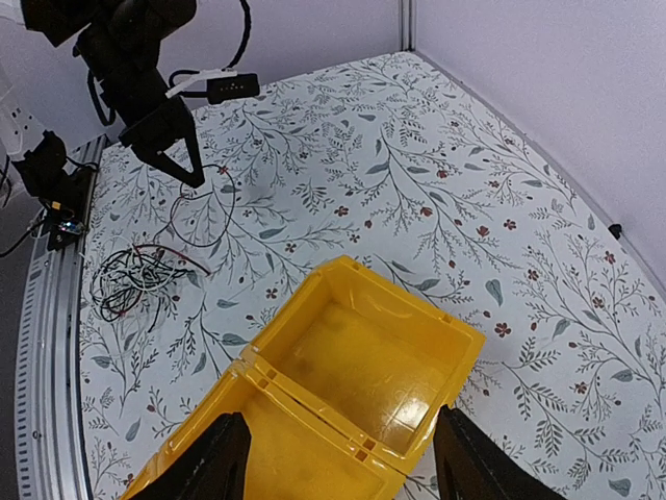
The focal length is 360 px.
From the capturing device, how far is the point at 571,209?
406 millimetres

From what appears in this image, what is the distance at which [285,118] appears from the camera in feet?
1.901

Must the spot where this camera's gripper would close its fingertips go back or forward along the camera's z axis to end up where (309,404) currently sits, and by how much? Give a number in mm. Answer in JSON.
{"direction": "forward", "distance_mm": 142}

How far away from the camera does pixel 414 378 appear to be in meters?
0.308

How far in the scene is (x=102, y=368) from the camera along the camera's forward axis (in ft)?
1.119

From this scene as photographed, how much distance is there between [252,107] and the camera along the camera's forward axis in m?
0.615

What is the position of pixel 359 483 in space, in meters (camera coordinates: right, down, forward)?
(0.022, 0.202, 0.258)

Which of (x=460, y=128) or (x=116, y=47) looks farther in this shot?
(x=460, y=128)

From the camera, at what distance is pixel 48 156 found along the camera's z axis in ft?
1.367

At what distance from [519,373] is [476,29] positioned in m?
0.567

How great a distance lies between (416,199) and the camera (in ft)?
1.444

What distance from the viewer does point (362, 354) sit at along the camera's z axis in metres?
0.329

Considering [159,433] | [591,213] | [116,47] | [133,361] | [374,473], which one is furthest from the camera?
[591,213]

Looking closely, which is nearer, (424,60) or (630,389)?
(630,389)

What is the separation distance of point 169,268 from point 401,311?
0.965ft

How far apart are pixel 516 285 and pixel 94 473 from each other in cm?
50.9

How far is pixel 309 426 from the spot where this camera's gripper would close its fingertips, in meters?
0.150

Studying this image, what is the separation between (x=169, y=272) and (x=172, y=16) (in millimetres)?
298

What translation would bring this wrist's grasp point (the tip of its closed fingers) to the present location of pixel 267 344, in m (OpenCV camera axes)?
(-0.060, 0.033, 0.209)

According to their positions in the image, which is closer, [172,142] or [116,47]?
[116,47]

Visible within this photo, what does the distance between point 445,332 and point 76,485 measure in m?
0.420

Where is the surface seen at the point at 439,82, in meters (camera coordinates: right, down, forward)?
(0.202, -0.316, 0.611)

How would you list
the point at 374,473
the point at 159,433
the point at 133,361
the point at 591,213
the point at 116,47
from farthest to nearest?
the point at 591,213 → the point at 133,361 → the point at 159,433 → the point at 116,47 → the point at 374,473

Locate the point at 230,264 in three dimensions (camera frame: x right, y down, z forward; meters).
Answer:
(-0.123, 0.019, 0.410)

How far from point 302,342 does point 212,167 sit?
325 millimetres

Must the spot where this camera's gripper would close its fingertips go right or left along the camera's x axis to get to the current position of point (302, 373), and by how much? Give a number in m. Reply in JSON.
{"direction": "left", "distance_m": 0.032}

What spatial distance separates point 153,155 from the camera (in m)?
0.314
